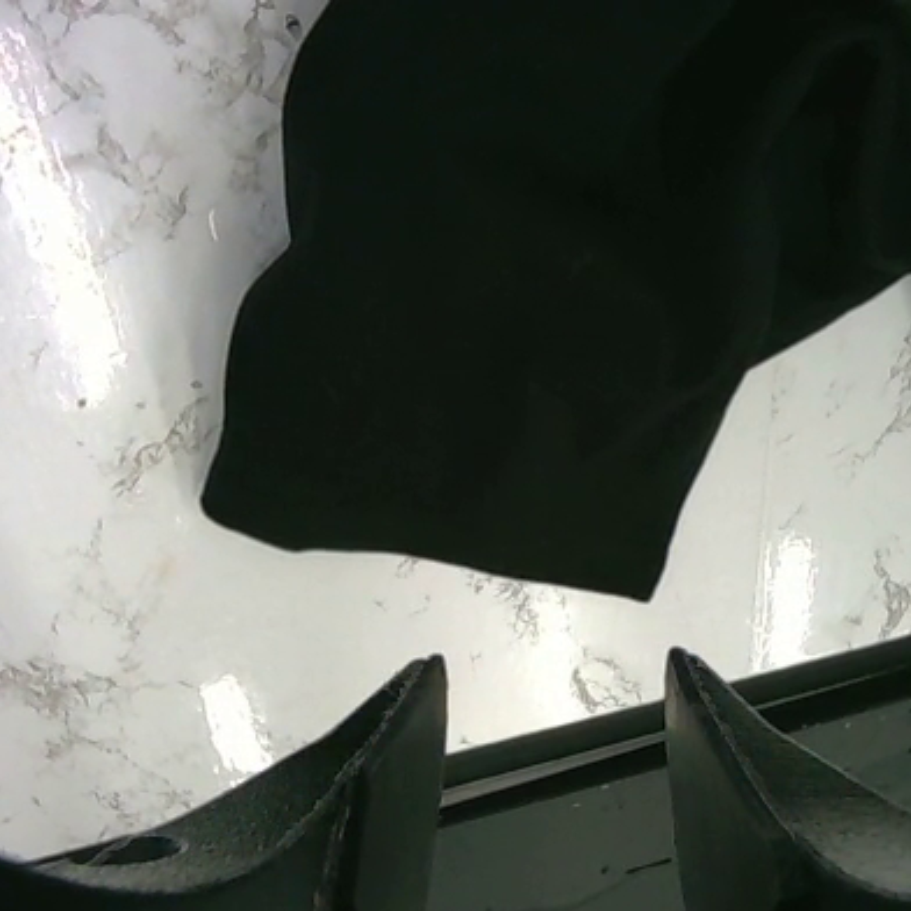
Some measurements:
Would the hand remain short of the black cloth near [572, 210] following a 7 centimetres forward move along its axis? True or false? True.
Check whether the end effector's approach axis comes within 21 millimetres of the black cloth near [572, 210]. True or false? True.
